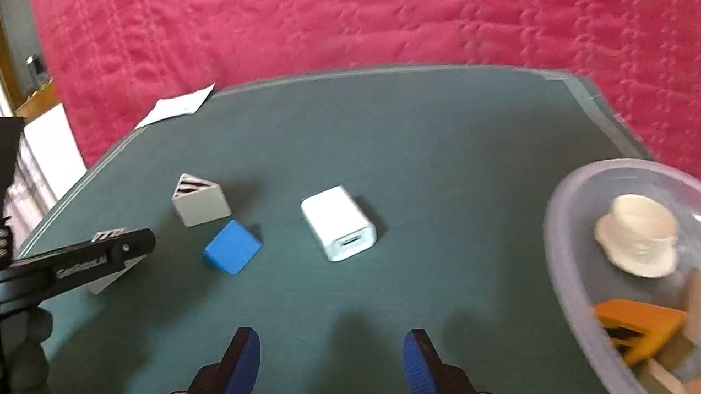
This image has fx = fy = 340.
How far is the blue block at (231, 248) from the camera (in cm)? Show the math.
True span ~ 2.8 cm
Opposite edges: (216, 235), (247, 263)
Span in the image = sqrt((247 - 216)**2 + (263 - 235)**2) = 42 px
Distance from the camera = focal length * true span / span in the image = 340 * 2.8 / 42 = 22.7 cm
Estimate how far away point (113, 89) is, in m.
0.63
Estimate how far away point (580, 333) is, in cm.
10.7
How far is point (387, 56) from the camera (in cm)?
49.0
